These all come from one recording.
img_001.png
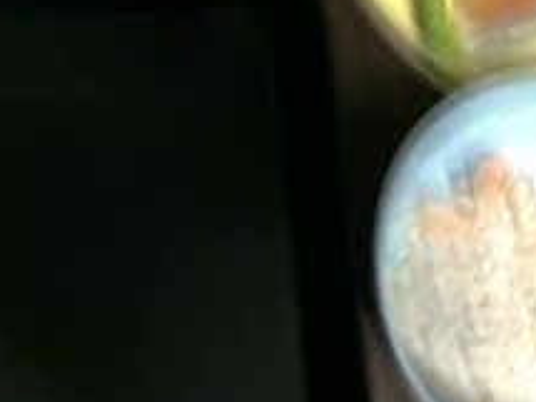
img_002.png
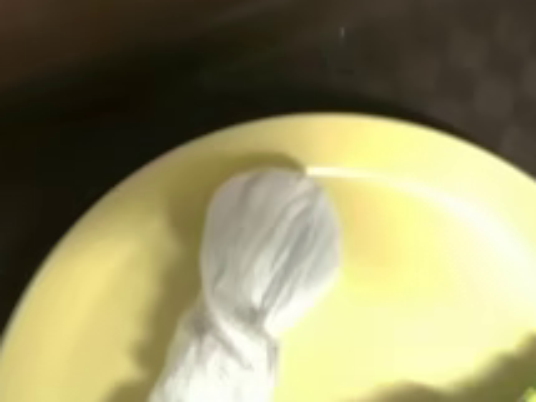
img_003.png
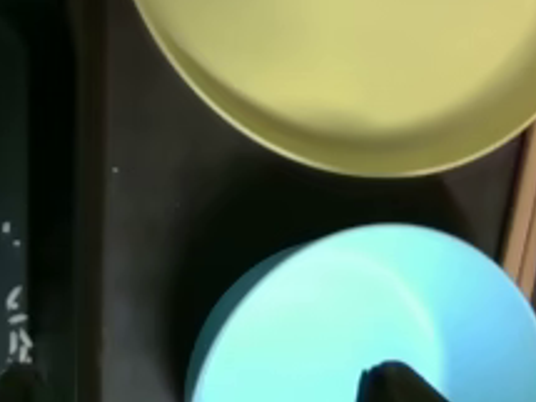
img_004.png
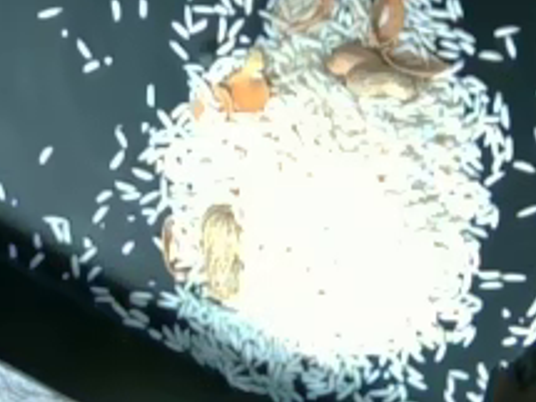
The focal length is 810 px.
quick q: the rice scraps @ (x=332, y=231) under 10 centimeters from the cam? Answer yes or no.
No.
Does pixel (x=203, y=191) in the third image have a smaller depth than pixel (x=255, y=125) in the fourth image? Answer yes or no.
No.
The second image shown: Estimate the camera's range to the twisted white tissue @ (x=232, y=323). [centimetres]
20.8 centimeters.
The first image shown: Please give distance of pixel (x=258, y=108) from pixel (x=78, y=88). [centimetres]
6.4 centimeters.
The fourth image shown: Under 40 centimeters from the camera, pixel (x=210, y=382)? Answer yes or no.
Yes.
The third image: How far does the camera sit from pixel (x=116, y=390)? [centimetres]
26.5 centimeters.
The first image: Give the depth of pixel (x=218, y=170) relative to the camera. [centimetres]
28.2 centimeters.
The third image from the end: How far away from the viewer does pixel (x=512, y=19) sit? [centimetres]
26.7 centimeters.
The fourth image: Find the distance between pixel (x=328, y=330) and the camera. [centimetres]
24.8 centimeters.
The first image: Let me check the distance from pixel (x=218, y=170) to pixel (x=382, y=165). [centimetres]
5.9 centimeters.
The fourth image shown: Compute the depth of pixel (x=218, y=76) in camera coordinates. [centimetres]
23.2 centimeters.
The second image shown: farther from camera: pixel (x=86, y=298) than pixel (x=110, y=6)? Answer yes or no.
No.
